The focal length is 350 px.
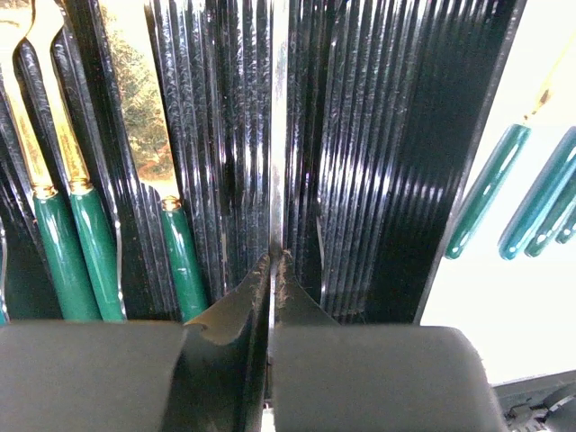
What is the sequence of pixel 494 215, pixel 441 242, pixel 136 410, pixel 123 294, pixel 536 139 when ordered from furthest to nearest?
pixel 494 215 → pixel 536 139 → pixel 123 294 → pixel 441 242 → pixel 136 410

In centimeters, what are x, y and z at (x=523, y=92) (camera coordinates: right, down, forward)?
(11.4, -6.1, 16.9)

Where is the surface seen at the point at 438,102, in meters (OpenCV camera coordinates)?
(0.058, -0.045, 0.136)

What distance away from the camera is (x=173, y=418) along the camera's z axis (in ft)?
0.11

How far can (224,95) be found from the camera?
139mm

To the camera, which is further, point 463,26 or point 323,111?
point 323,111

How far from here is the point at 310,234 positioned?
180 millimetres

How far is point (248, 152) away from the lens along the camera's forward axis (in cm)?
15.2

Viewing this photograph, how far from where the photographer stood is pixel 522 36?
0.15 metres

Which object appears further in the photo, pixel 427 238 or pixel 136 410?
pixel 427 238

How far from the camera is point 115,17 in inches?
4.65

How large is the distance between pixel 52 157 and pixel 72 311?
75 mm

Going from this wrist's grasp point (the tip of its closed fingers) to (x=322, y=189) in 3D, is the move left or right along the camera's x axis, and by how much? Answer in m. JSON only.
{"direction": "right", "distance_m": 0.023}

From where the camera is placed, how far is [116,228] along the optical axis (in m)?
0.14

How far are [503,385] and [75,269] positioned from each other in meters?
0.35

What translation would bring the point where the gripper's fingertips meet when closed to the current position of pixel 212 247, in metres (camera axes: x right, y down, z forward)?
(-0.031, -0.003, 0.023)

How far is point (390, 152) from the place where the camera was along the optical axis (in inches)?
6.54

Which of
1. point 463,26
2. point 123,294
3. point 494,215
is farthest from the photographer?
point 494,215

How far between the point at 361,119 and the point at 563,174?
0.407ft

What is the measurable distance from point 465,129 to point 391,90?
0.04 metres

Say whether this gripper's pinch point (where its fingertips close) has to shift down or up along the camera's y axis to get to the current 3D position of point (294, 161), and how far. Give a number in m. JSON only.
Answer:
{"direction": "up", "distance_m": 0.042}

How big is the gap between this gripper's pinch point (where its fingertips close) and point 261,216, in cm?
2.8

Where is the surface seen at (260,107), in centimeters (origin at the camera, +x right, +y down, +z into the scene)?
(-1.1, -4.6, 14.4)

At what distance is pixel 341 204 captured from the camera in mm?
176

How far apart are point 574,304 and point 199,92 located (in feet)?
1.04

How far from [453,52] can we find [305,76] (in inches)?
2.14

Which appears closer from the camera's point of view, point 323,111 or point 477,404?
point 477,404
